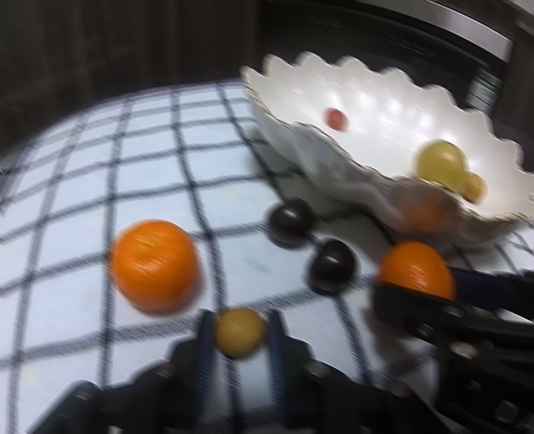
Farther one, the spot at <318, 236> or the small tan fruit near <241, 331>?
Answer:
The spot at <318, 236>.
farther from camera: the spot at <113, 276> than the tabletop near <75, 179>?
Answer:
No.
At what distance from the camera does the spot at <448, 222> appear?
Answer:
118 millimeters.
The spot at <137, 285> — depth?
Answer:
104 millimeters.
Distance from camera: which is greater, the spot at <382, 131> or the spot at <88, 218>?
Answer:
The spot at <382, 131>.
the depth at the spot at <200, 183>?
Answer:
195 millimeters.
